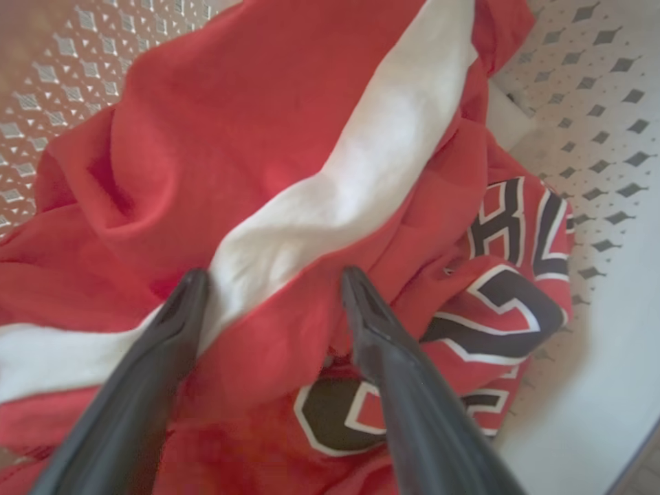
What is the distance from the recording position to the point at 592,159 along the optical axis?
0.179m

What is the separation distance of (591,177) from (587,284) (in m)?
0.058

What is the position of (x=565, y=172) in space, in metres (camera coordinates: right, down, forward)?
(0.122, -0.040, 0.189)

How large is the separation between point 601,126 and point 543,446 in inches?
5.77

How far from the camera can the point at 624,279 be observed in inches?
5.79

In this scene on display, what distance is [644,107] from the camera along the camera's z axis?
0.499 feet

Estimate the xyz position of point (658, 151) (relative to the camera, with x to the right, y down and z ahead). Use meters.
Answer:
(0.138, -0.040, 0.152)

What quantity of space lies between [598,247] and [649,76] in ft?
0.237

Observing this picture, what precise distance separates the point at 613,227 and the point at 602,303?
0.037 meters

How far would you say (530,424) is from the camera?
14.2 cm

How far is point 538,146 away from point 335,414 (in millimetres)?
182

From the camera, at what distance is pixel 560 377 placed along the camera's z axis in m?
0.144

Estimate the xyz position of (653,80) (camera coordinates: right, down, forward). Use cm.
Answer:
(13.0, -6.7, 14.2)

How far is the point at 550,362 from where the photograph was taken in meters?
0.151

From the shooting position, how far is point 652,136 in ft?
0.503

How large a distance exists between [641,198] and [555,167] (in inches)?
1.79

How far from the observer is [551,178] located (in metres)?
0.194

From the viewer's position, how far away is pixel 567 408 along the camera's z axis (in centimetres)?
13.6
